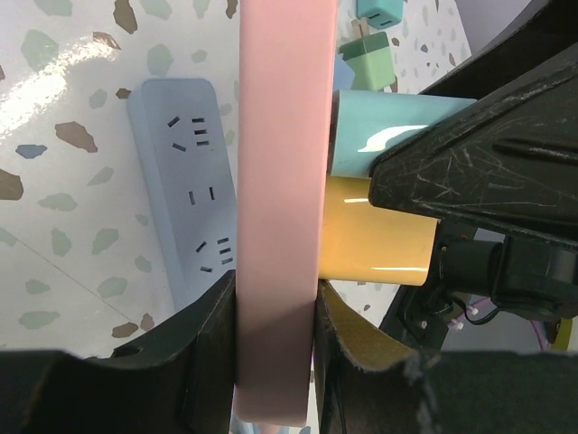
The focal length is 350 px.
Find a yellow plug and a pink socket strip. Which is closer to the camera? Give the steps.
Yellow plug: pixel (370, 243), depth ~ 12.5 cm
Pink socket strip: pixel (287, 35), depth ~ 9.5 cm
Depths: 9.5 < 12.5
Closer: pink socket strip
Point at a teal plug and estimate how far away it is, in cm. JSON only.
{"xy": [372, 121], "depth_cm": 10.4}
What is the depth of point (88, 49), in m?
0.18
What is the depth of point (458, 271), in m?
0.39
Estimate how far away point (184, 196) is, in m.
0.19
